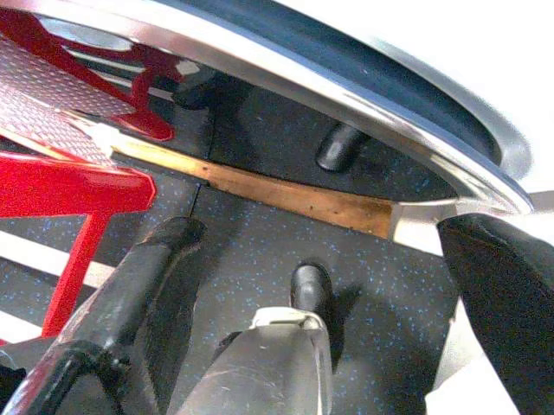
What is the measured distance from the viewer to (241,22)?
0.382ft

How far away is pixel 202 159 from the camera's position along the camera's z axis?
501 millimetres

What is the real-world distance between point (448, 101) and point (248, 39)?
3.41 inches

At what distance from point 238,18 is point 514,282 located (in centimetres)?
10.9

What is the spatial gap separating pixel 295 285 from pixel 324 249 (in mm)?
82

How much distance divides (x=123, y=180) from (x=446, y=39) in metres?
0.561

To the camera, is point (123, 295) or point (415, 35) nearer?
point (123, 295)

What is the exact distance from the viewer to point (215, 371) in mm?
182

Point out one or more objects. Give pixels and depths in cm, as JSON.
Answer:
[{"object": "dark speckled floor", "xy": [381, 295], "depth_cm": 60.9}]

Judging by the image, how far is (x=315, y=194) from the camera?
0.707 m

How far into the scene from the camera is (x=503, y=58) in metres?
0.110

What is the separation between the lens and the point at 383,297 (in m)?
0.608

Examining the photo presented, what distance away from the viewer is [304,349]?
0.233m

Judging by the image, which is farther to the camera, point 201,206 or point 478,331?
point 201,206

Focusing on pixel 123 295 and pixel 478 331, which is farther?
pixel 478 331

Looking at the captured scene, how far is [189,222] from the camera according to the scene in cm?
8.9

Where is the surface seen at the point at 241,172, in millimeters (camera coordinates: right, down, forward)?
(-52, -46, 515)

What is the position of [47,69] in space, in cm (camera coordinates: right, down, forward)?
(-16.2, -9.5, 24.6)
